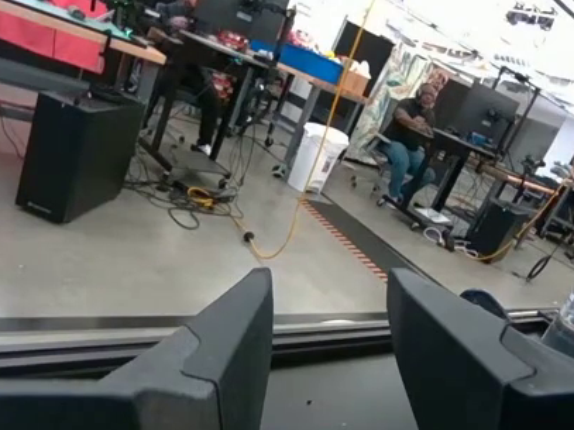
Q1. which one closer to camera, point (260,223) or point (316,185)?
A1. point (260,223)

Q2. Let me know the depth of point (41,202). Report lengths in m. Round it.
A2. approx. 2.1m

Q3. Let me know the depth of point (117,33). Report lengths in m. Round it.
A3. approx. 2.5m

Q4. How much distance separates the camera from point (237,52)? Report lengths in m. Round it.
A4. approx. 3.0m

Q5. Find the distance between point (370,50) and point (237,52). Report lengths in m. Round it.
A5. approx. 2.4m

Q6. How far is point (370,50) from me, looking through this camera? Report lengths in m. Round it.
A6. approx. 5.0m

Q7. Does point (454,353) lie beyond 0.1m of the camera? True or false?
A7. false

